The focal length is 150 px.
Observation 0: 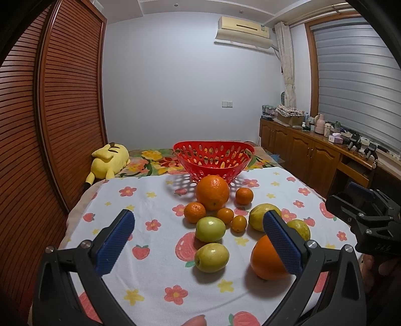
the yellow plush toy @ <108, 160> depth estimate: 0.91 metres
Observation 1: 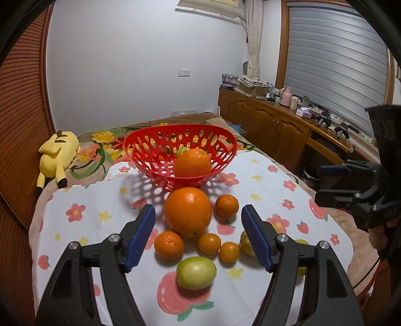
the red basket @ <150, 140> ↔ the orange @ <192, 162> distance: 0.17 metres
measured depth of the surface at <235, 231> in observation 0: 0.28 metres
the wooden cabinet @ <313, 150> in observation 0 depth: 1.28 metres
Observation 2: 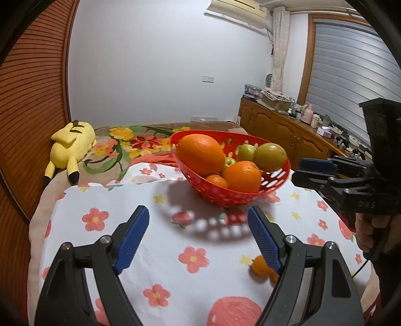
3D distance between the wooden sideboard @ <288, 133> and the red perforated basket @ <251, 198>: 1.55 metres
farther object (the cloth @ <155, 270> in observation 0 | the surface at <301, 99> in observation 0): the surface at <301, 99> in observation 0
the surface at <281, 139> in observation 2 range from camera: 1.54 metres
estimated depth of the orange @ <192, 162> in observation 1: 0.30 metres
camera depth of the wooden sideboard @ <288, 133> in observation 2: 1.44 metres
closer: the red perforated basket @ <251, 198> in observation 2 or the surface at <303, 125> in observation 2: the red perforated basket @ <251, 198> in observation 2
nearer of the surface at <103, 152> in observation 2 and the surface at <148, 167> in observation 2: the surface at <148, 167> in observation 2
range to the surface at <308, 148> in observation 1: 1.21 metres
